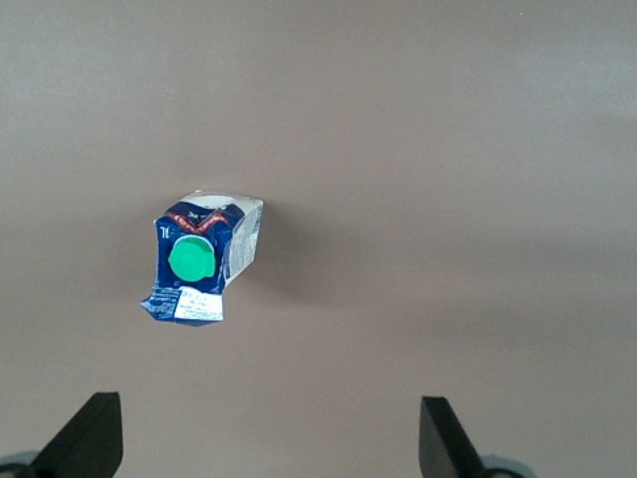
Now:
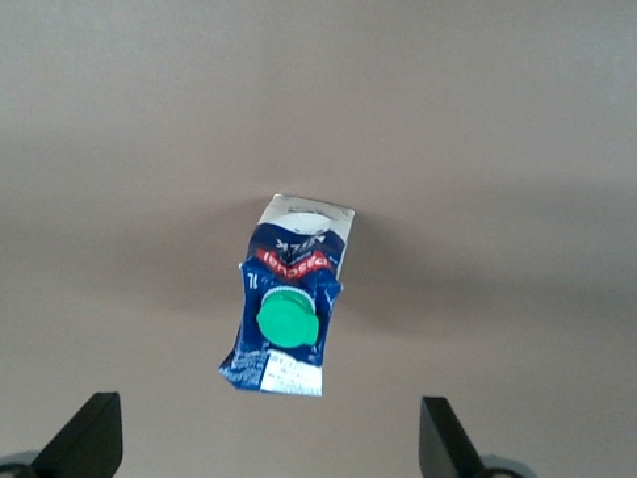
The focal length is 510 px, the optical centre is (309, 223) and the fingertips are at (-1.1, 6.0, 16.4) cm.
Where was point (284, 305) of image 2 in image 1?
[188, 247]
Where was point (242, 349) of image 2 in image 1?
[158, 285]
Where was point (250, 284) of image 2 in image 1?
[162, 234]
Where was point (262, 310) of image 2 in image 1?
[172, 253]
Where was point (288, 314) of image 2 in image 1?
[192, 254]
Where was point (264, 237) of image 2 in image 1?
[178, 209]
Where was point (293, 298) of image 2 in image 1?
[195, 242]
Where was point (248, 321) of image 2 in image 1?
[162, 262]
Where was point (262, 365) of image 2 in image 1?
[175, 300]
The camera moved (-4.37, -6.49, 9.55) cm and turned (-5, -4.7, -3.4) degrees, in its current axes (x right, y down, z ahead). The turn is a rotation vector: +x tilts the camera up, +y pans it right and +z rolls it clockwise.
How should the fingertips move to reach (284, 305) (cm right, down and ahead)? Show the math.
Match in image 1: (188, 247)
Lens distortion: small
Without the rotation = (188, 247) rotated by (5, 4.7, 3.4) degrees = (232, 197)
Disparity in y = 197 − 305 = -108 px
Pixels from centre = 197 − 223 = -26 px
Depth = (focal length × move down − pixels from centre × move ahead) / disparity = (510 × (-6.49) − (-26) × 9.55) / (-108) = (-3309.9 − (-248.3)) / (-108) = -3061.6 / (-108) = 28.3 cm
Right of the camera = (x − centre x) × depth / focal length = (284 − 309) × 28.3 / 510 = -1.4 cm
Down from the camera = (y − centre y) × depth / focal length = (305 − 223) × 28.3 / 510 = 4.6 cm
From the fingertips = (right, down, depth) − fingertips = (-1.4, 4.6, 28.3) − (-1.1, 6.0, 16.4) = (-0.3, -1.4, 11.9) cm
Is that point where the fingertips would close? no
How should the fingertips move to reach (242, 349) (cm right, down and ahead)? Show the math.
Match in image 1: (158, 285)
Lens distortion: small
Without the rotation = (158, 285) rotated by (5, 4.7, 3.4) degrees = (201, 232)
Disparity in y = 232 − 349 = -117 px
Pixels from centre = 232 − 223 = 9 px
Depth = (focal length × move down − pixels from centre × move ahead) / disparity = (510 × (-6.49) − 9 × 9.55) / (-117) = (-3309.9 − 85.95) / (-117) = -3395.85 / (-117) = 29.0 cm
Right of the camera = (x − centre x) × depth / focal length = (242 − 309) × 29.0 / 510 = -3.8 cm
Down from the camera = (y − centre y) × depth / focal length = (349 − 223) × 29.0 / 510 = 7.2 cm
From the fingertips = (right, down, depth) − fingertips = (-3.8, 7.2, 29.0) − (-1.1, 6.0, 16.4) = (-2.7, 1.2, 12.6) cm
Is that point where the fingertips would close? no
